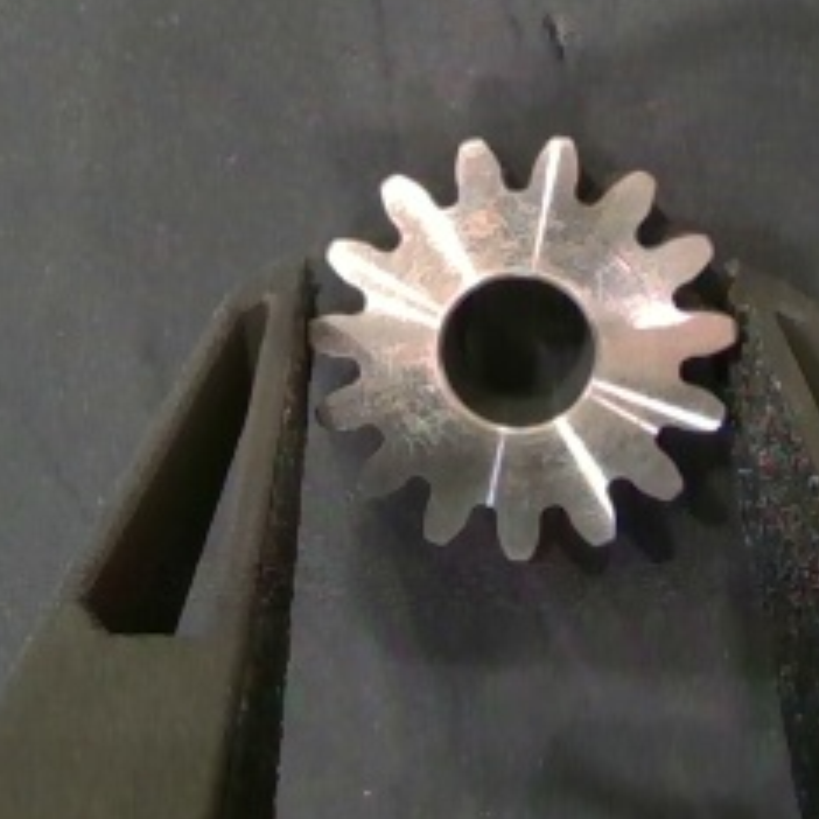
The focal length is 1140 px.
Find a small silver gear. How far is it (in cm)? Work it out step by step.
Pixel: (505, 425)
Endpoints: (523, 190), (523, 558)
Size in pixels = 558 - 190 = 368 px
Physical size: about 3.8 cm
Distance = focal length * physical size / size in pixels = 1140 * 3.8 / 368 = 11.8 cm
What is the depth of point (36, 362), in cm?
14.1
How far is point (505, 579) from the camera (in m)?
0.14
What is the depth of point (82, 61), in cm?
13.5
